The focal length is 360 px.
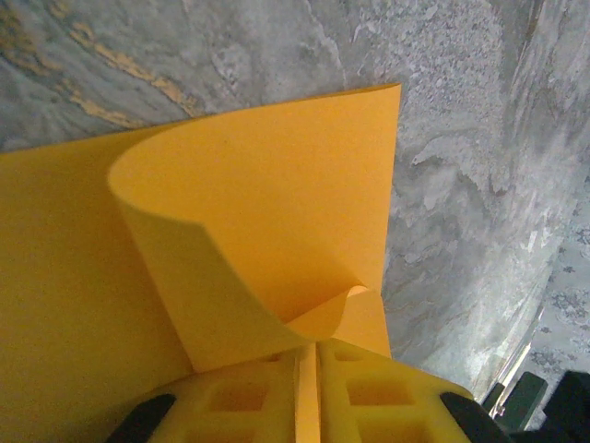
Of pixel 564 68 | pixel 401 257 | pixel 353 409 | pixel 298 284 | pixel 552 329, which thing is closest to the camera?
pixel 353 409

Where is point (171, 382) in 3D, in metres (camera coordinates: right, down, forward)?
(-0.024, 0.030, 0.067)

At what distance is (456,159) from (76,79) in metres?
0.125

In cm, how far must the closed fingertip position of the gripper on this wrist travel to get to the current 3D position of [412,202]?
6.0

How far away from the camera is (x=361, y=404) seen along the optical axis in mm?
70

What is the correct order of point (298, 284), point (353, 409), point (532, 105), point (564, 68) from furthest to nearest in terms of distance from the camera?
point (564, 68) → point (532, 105) → point (298, 284) → point (353, 409)

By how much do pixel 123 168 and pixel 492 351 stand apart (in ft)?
1.267

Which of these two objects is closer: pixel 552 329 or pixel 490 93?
pixel 490 93

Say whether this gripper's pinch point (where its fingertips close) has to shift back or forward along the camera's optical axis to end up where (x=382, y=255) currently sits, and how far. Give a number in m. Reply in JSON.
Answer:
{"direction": "forward", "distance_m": 0.019}

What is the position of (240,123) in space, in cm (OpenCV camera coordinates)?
(-1.0, -1.7, 6.1)

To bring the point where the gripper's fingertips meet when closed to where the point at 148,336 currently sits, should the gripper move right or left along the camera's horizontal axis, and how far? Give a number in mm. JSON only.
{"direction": "left", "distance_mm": 26}

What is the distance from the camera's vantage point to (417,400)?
6.1 cm

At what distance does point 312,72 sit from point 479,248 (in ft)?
0.537

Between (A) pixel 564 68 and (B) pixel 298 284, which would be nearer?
(B) pixel 298 284

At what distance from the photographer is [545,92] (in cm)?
19.5

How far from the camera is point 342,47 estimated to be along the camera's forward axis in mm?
73

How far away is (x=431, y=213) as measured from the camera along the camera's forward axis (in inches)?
5.22

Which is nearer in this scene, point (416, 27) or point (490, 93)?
point (416, 27)

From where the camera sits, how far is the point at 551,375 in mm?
620

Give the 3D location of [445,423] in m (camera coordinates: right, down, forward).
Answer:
(0.022, 0.031, 0.054)

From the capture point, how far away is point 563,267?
22.53 inches

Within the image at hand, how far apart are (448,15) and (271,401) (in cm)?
10.6

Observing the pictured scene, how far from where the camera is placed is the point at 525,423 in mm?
532

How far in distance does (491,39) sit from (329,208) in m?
0.093

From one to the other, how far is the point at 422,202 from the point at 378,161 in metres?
0.039

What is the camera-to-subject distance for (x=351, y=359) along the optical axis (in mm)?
77

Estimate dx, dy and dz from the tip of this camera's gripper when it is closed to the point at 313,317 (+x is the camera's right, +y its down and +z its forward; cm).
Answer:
(0.2, -1.1, -0.2)
